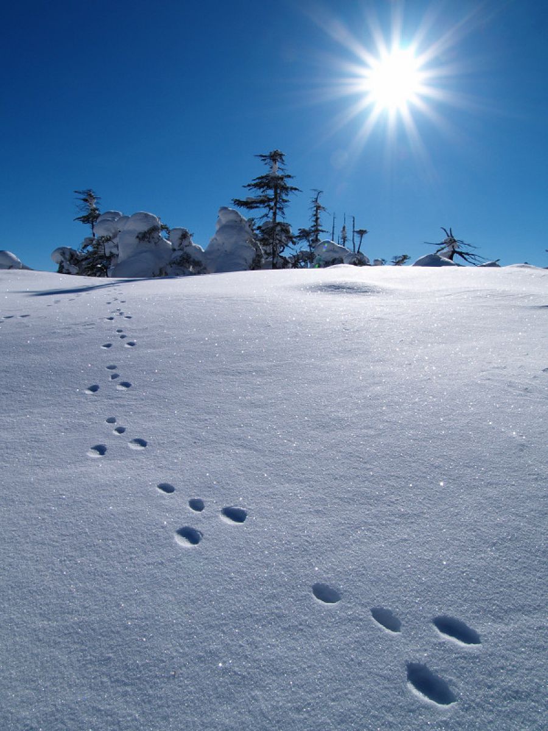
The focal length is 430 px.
How far from the animal track located at (428, 684) is the surface at (248, 586)?
about 37.3 centimetres
How far from the surface at (89, 624) is the surface at (519, 607)?
about 83.1 centimetres
Depth of the animal track located at (428, 684) from the viewer?
about 79.6 centimetres
What is the depth value of the surface at (248, 586)?
about 86.3 centimetres
Estimate the camera's range to the surface at (433, 555).
about 88.9 centimetres
